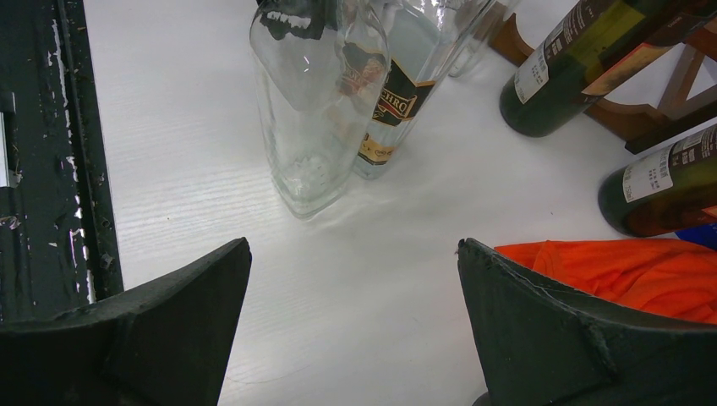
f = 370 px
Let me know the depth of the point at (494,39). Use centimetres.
The point at (494,39) sits about 41.1 centimetres away.
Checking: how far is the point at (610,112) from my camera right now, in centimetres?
Close to 39.2 centimetres.
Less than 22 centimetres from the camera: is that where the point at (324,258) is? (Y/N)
N.
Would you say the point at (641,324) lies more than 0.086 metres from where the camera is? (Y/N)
N.
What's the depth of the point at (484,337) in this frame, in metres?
Its depth is about 0.118 metres.
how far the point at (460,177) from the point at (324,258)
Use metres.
They're about 0.158 metres apart.
